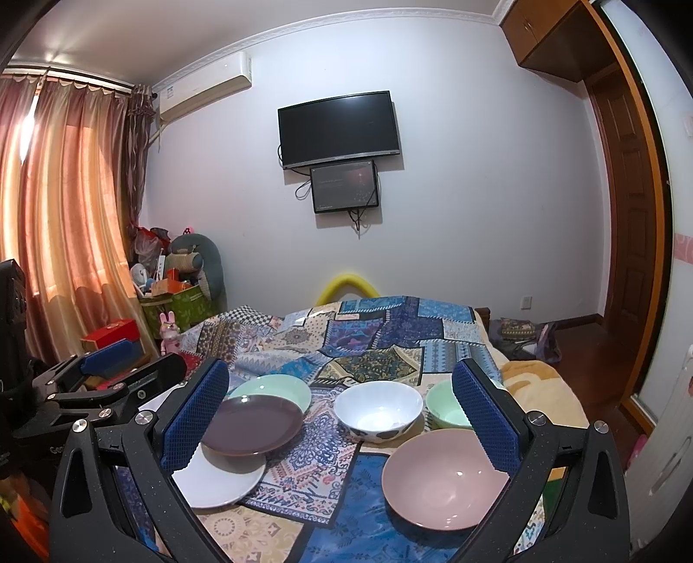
Is it the spot at pixel [321, 315] or the spot at pixel [509, 239] that's closer to the camera? Use a full sentence.
Answer:
The spot at pixel [321, 315] and the spot at pixel [509, 239] differ in depth, and the closer of them is the spot at pixel [321, 315].
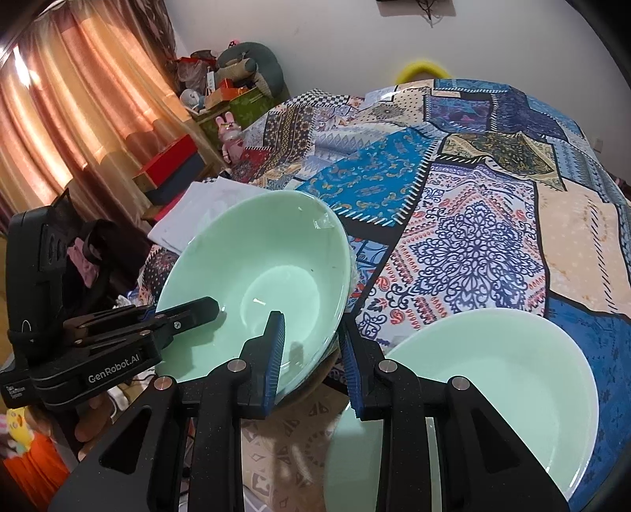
Is it the spot at pixel [260, 397] or the spot at pixel [165, 121] that's closer to the camera? Use a full sentence.
Answer:
The spot at pixel [260, 397] and the spot at pixel [165, 121] differ in depth, and the closer of them is the spot at pixel [260, 397].
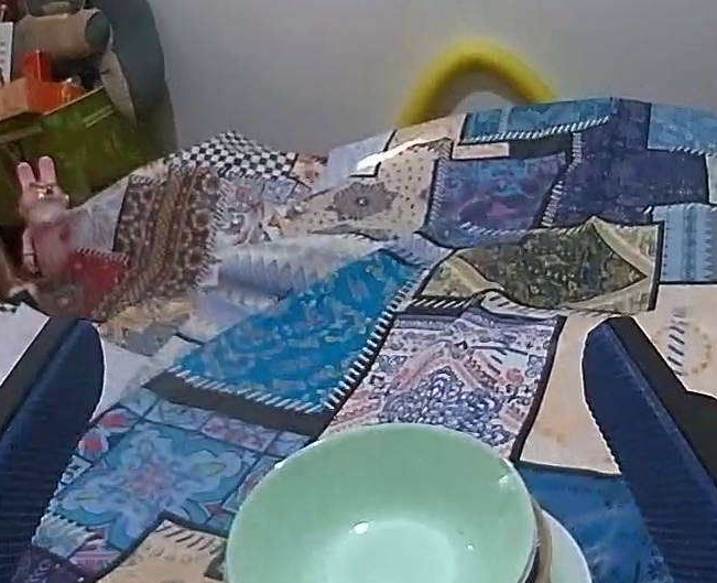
Is it the spot at pixel [122, 471] or the spot at pixel [209, 202] that's closer to the camera? Use a full sentence.
Answer:
The spot at pixel [122, 471] and the spot at pixel [209, 202] differ in depth, and the closer of them is the spot at pixel [122, 471].
